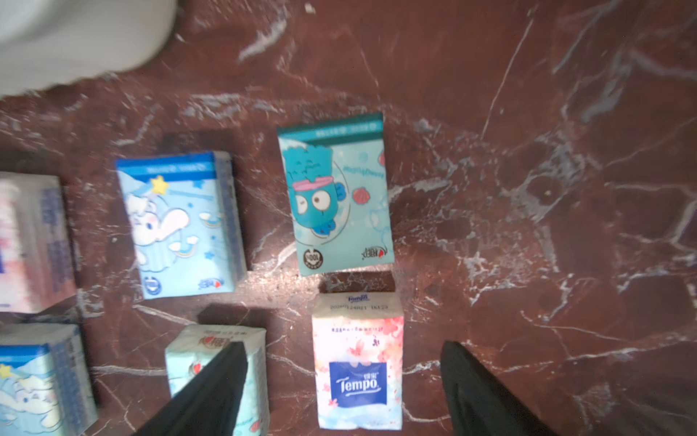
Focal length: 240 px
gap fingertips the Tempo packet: 62 mm.
